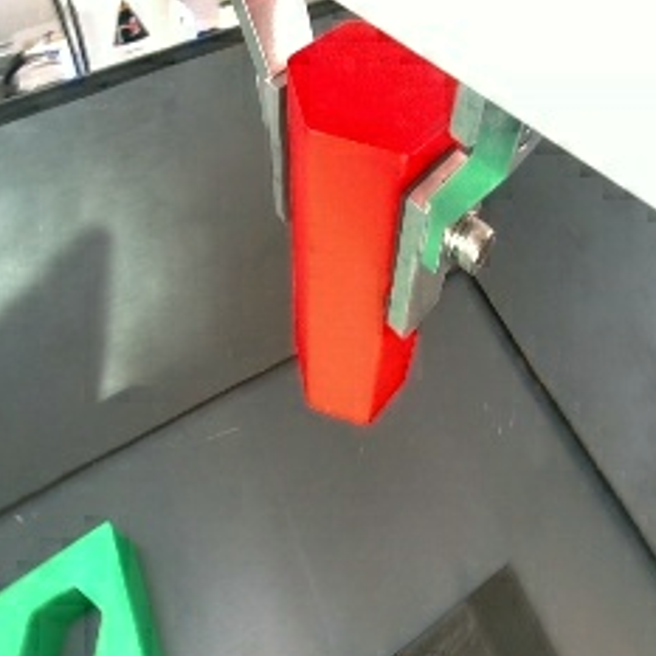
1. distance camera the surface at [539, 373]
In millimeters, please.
414
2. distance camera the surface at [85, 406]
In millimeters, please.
363
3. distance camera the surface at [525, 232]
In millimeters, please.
423
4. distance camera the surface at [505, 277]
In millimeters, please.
441
